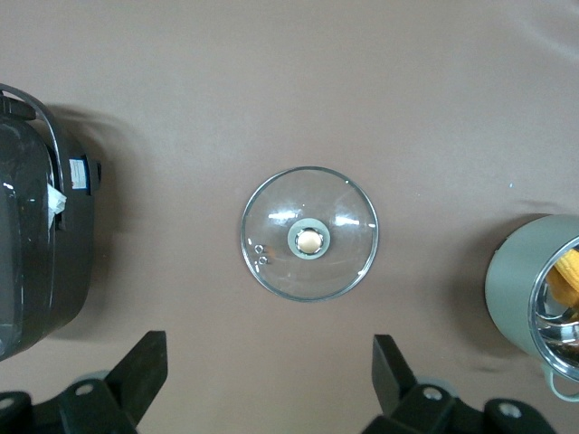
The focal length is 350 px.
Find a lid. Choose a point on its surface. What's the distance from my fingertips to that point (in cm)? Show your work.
Where the fingertips would meet: at (270, 353), depth ≈ 16.4 cm
Lid: at (310, 221), depth ≈ 58.2 cm
Ahead = object depth - fingertip depth = 58.2 - 16.4 = 41.8 cm
Right of the fingertips ≈ 4.1 cm
Down from the fingertips ≈ -6.0 cm
Straight-line distance = √(ahead² + right² + down²) = √(41.8² + 4.1² + (-6.0)²) = 42.4 cm
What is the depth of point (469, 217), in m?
0.614
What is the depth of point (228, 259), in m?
0.626
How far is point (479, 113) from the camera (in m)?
0.595
